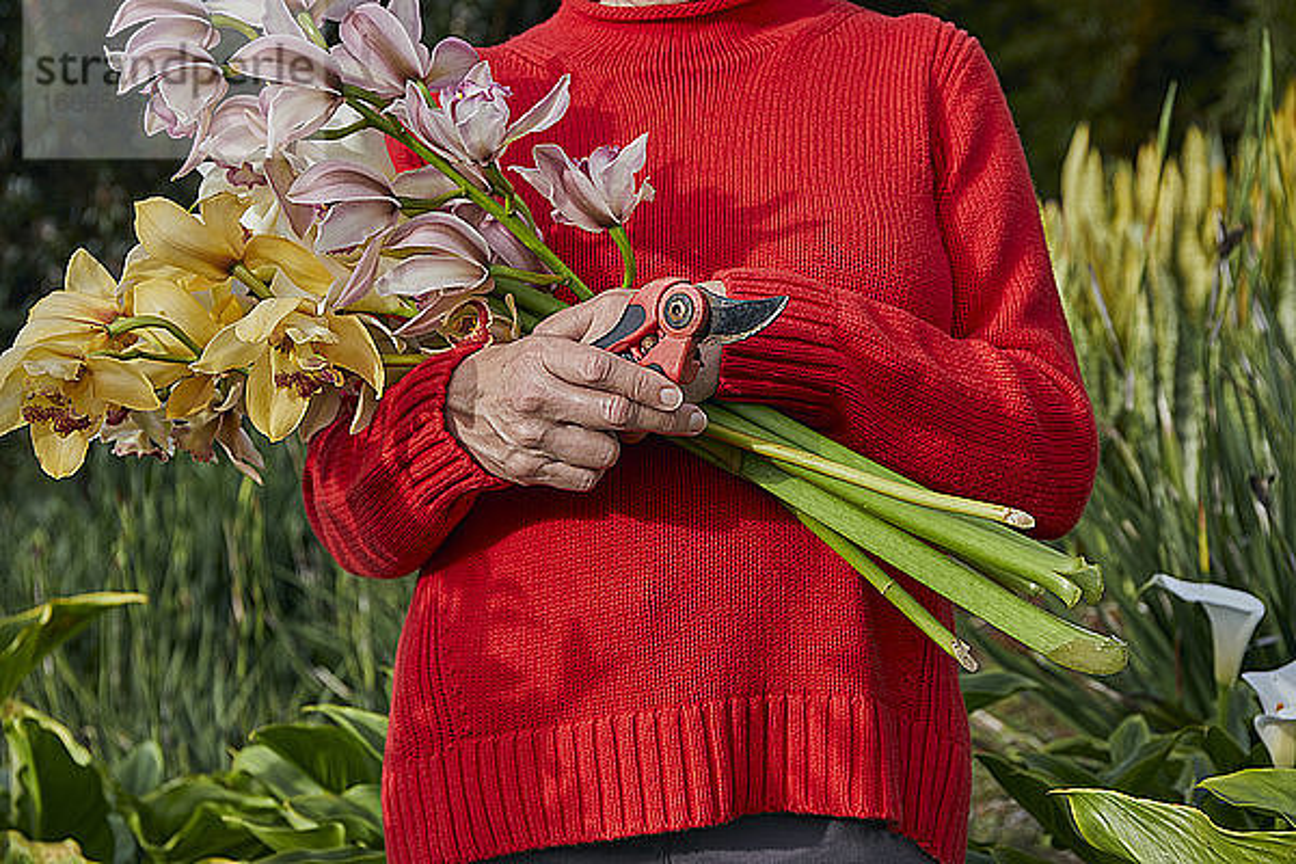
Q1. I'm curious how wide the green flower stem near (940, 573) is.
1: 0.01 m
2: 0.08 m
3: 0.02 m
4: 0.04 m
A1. 3

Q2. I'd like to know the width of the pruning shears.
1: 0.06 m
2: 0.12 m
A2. 1

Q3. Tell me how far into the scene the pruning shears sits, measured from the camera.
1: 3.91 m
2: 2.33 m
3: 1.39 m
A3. 3

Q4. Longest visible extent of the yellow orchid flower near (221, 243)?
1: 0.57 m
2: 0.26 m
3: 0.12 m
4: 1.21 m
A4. 3

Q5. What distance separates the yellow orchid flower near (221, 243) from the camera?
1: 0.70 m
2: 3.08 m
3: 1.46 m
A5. 3

